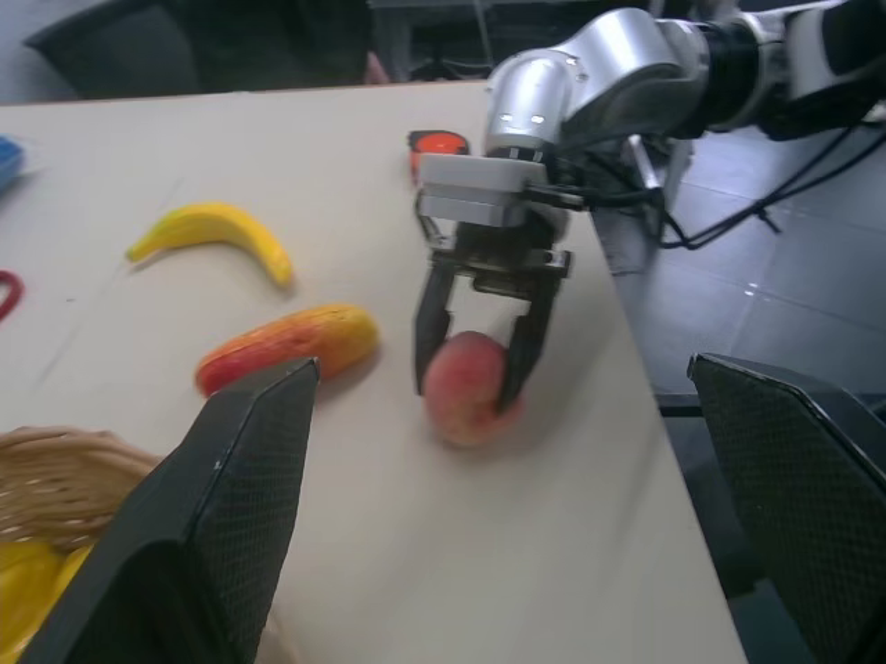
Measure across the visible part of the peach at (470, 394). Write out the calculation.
Physical size: about 5.8 cm
Edge pixels: (452, 339), (486, 442)
Size in the image = sqrt((486 - 452)^2 + (442 - 339)^2) = 108 px
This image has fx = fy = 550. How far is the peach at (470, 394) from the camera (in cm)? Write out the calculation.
Distance = focal length * physical size / size in the image = 550 * 5.8 / 108 = 29.5 cm
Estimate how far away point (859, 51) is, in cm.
27.8
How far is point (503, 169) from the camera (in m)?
0.227
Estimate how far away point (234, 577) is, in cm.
6.4
